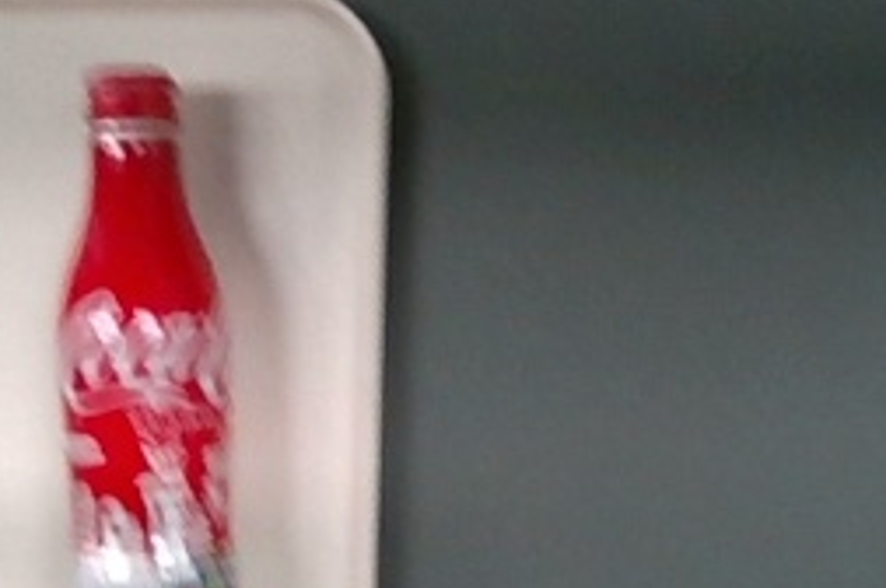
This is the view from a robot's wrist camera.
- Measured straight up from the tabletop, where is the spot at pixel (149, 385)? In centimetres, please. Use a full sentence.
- Relative to the tabletop, the height of the spot at pixel (149, 385) is 4.0 cm.
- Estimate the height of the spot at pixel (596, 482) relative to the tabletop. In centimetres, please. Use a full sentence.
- Relative to the tabletop, the height of the spot at pixel (596, 482) is 0.0 cm.
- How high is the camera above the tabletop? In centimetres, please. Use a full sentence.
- The camera is 44.8 cm above the tabletop.
